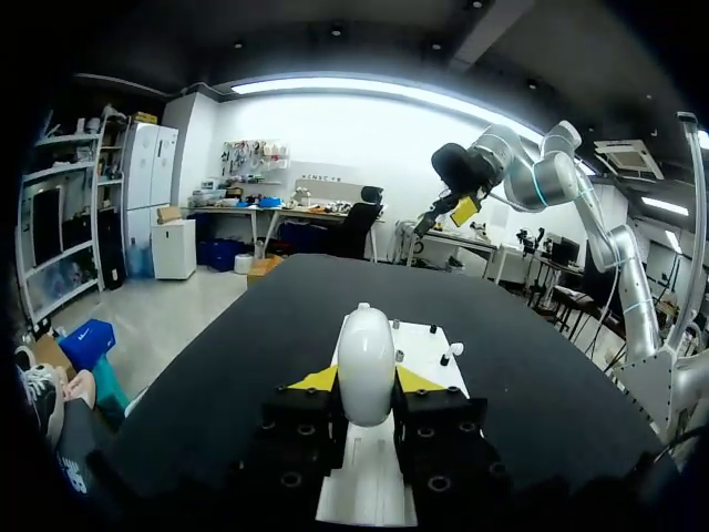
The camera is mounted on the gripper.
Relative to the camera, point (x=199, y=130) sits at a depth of 222.8 centimetres.
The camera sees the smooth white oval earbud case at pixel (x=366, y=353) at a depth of 10.0 centimetres.
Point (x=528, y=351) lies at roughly 33.4 centimetres from the camera.
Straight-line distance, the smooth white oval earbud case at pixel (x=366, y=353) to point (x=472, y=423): 5.5 centimetres.
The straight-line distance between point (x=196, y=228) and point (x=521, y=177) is 320.9 centimetres.
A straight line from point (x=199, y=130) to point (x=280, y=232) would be 224.5 centimetres long.
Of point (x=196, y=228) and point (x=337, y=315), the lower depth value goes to point (x=337, y=315).
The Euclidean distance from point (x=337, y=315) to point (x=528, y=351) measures 34.7 centimetres.
